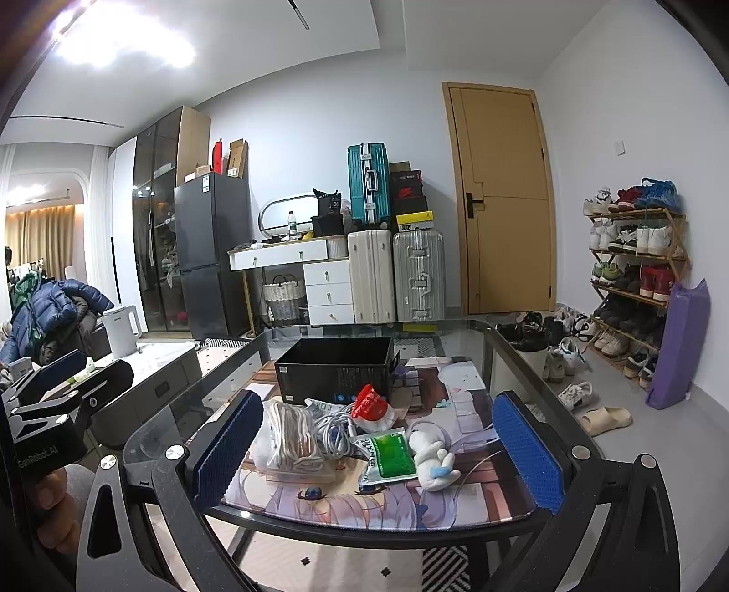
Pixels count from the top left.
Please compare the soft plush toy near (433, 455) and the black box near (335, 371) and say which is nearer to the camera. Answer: The soft plush toy.
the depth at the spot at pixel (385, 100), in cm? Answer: 193.7 centimetres.
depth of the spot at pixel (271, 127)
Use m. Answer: 2.089 metres.
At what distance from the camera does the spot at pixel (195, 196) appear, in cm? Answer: 180.2 centimetres.
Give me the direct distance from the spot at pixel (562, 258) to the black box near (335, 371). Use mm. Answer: 2436 millimetres.
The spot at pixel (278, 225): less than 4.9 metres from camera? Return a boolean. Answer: True
